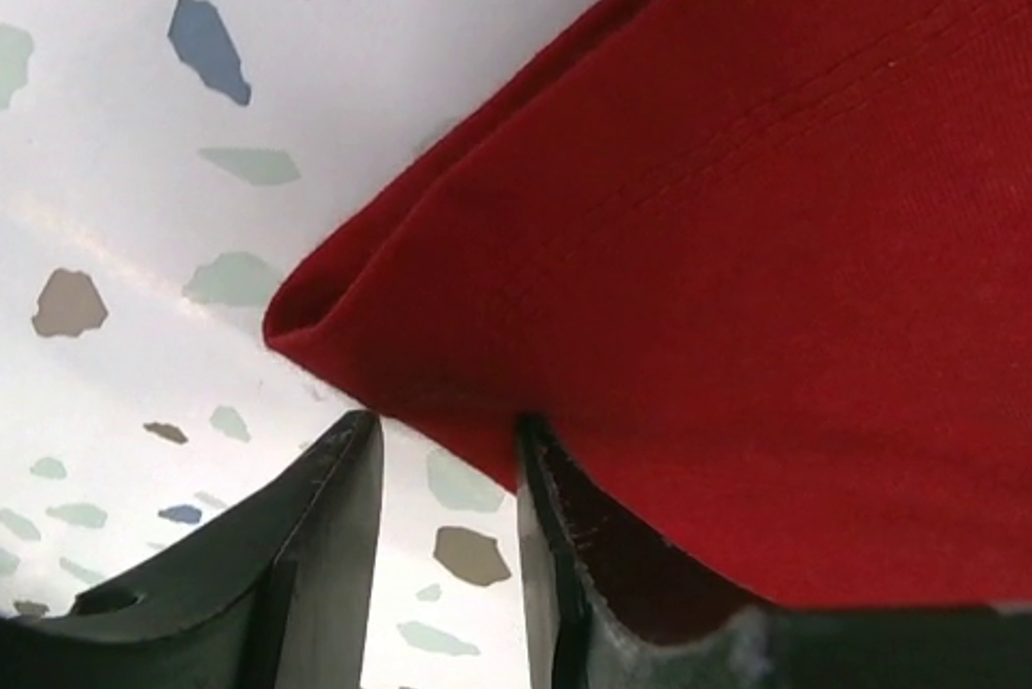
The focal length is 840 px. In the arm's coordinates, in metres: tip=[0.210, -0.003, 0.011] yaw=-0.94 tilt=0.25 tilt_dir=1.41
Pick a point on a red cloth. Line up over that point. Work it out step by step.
Red cloth: pixel (805, 232)
Where the gripper would land: (446, 429)
Gap right in the picture ≈ 0.051 m
Gap up in the picture ≈ 0.047 m
Picture right, in the arm's axes = (cos(yaw), sin(yaw)) = (cos(-0.94), sin(-0.94)) = (0.590, -0.808)
Picture up, in the arm's axes = (-sin(yaw), cos(yaw)) = (0.808, 0.590)
Move = gap right * picture right + gap up * picture up = 0.051 * (0.590, -0.808) + 0.047 * (0.808, 0.590) = (0.068, -0.013) m
New position = tip + move = (0.210, -0.003) + (0.068, -0.013) = (0.278, -0.016) m
Distance to move = sqrt(0.068^2 + (-0.013)^2) = 0.069 m
Lined up already (within 0.02 m)? 0.069 >= 0.02, so no
